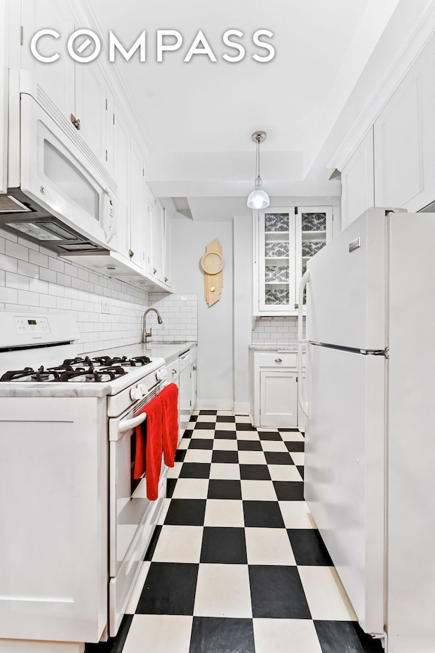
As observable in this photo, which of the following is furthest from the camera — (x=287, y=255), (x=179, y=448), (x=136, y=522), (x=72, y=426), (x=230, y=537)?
(x=287, y=255)

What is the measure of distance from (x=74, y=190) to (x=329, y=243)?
1.16m

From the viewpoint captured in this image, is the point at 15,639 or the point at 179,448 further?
the point at 179,448

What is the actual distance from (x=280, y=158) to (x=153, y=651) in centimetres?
315

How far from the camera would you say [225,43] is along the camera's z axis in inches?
66.2

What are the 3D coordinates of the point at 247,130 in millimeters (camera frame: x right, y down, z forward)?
(231, -1529, 2439)

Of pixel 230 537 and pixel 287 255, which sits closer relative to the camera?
pixel 230 537

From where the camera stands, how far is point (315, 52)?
1720mm

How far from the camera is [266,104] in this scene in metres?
2.13

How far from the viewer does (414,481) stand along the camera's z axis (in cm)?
101

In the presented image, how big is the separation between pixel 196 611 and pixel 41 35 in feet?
7.44

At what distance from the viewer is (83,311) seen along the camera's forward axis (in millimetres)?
2098

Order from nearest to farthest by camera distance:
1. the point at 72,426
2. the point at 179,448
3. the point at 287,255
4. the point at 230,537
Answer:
the point at 72,426, the point at 230,537, the point at 179,448, the point at 287,255

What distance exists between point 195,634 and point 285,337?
3034mm

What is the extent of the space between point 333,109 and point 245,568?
2.59 metres

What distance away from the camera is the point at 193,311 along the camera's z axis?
13.1 ft

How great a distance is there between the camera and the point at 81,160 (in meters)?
1.41

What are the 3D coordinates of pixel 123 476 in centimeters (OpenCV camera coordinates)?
(-34, 54, 112)

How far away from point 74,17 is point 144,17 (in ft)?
1.10

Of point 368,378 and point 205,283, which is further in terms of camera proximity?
point 205,283

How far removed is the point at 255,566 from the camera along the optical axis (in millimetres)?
1407

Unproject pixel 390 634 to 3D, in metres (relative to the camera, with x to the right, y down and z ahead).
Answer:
(0.56, 0.99, 1.01)

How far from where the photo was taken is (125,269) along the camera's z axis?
228cm
